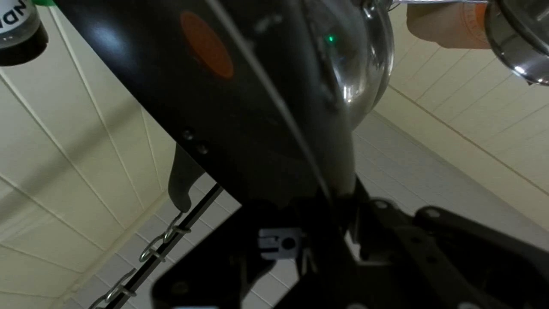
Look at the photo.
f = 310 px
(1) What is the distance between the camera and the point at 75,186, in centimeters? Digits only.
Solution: 62.7
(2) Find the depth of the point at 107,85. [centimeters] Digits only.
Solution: 51.6
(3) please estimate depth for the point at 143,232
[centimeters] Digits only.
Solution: 107.6
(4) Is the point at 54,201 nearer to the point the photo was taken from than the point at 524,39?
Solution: no
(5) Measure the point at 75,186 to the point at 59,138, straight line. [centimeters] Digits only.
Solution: 16.4
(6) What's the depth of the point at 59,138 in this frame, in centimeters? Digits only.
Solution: 50.1
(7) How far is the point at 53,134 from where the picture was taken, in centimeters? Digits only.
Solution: 48.4
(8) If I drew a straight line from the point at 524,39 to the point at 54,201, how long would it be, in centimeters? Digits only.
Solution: 83.1
